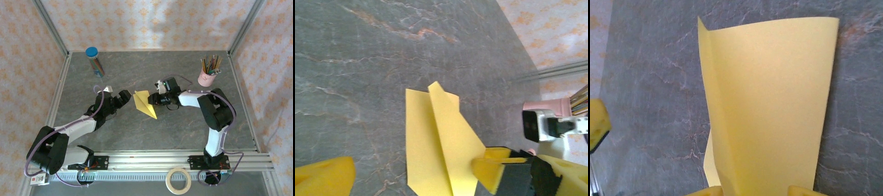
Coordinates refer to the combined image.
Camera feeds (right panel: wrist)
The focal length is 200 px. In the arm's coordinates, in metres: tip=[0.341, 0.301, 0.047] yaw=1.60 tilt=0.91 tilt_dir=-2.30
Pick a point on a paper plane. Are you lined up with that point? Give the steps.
Paper plane: pixel (766, 111)
Going straight down, the gripper lands at: (785, 187)
Offset right in the image ~ -0.009 m
Offset up in the image ~ 0.042 m
Image right, in the arm's axes = (cos(yaw), sin(yaw)) = (cos(1.60), sin(1.60)) = (-0.029, 1.000)
Image up, in the arm's axes = (-sin(yaw), cos(yaw)) = (-1.000, -0.029)
Move = offset right * image right + offset up * image up = -0.009 * (-0.029, 1.000) + 0.042 * (-1.000, -0.029) = (-0.042, -0.010) m
Goal = tip + move = (0.341, 0.301) + (-0.042, -0.010) = (0.299, 0.291) m
Length of the move = sqrt((-0.042)**2 + (-0.010)**2) = 0.043 m
Lined up (within 0.02 m)? 0.043 >= 0.02, so no
